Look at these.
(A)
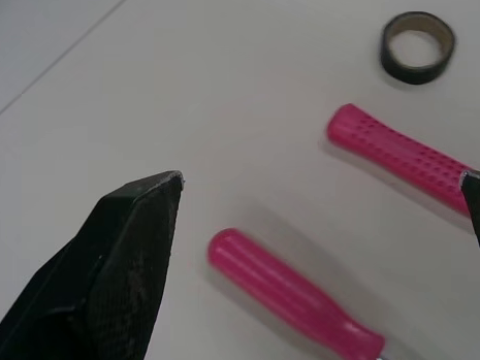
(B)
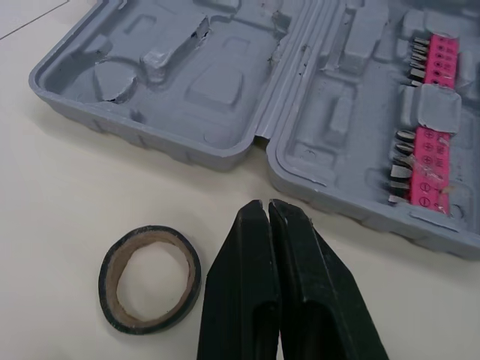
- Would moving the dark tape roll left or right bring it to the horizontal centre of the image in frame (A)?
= left
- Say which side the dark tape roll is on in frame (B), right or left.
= left
